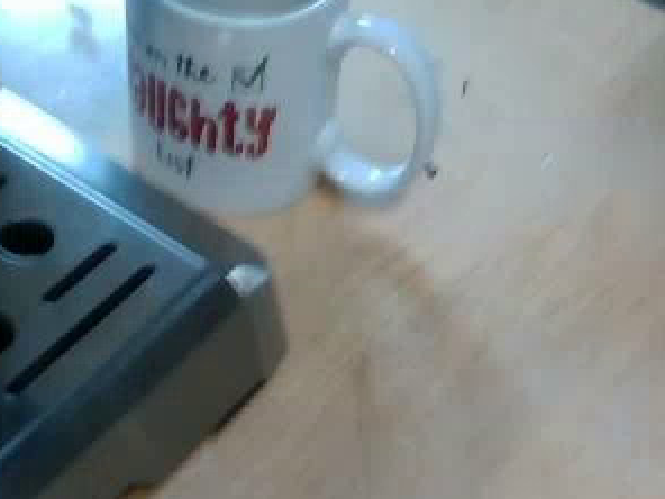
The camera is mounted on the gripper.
how about point (x=32, y=21), is it farther than 40cm from the camera
(Y/N) Y
Looking at this photo, what's the depth of the pale wooden table at (x=582, y=446)? Roughly is fine. Answer in a sentence. I'd estimate 47cm.
Which is the closer of the two, point (x=315, y=23) or point (x=493, y=144)? Answer in a sentence. Point (x=315, y=23) is in front.
Estimate the distance from the camera to point (x=347, y=118). Roughly is fine. Answer in a sentence. I'd say 58cm.
distance point (x=347, y=118) and the pale wooden table at (x=582, y=446)
Roughly is fine. Answer in a sentence. It comes to 18cm.
